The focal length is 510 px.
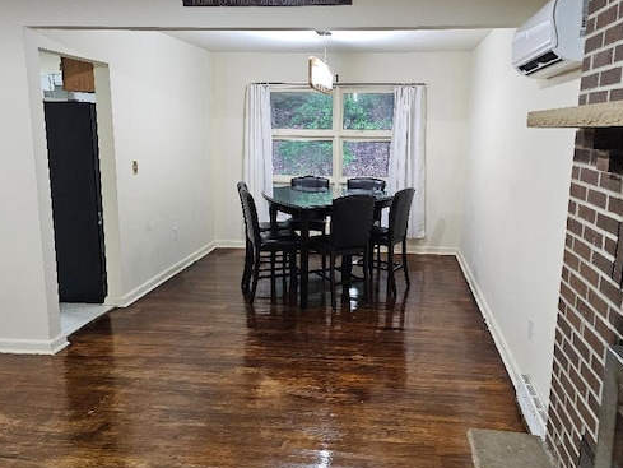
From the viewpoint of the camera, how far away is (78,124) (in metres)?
4.14

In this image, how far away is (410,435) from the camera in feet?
8.19

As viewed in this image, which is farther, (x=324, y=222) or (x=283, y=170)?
(x=283, y=170)

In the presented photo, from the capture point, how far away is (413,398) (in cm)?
285

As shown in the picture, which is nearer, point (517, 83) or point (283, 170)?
point (517, 83)

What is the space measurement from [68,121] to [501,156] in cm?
342

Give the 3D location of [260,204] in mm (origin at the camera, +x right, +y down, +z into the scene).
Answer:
(-626, -363, 6319)

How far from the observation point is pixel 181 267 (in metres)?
5.53

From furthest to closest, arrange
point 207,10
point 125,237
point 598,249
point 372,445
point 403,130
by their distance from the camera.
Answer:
point 403,130 → point 125,237 → point 207,10 → point 372,445 → point 598,249

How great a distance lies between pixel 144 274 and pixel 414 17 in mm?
3271

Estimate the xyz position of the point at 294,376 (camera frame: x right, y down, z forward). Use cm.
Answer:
(-10, 87, 311)

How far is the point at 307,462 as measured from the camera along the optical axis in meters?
2.31

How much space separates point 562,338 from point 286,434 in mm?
1371

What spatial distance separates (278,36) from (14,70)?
8.32 feet

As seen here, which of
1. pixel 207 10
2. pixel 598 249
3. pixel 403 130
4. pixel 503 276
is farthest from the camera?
pixel 403 130

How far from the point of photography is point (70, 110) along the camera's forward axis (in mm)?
4117

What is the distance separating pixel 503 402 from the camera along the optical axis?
2.79 metres

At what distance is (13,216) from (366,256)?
2678mm

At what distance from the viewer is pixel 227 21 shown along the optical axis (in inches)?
116

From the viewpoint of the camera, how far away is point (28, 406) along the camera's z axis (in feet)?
9.23

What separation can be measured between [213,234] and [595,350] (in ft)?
17.7

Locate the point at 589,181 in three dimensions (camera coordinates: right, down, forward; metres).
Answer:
(1.01, -0.19, 1.80)

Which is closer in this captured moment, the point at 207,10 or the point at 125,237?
the point at 207,10
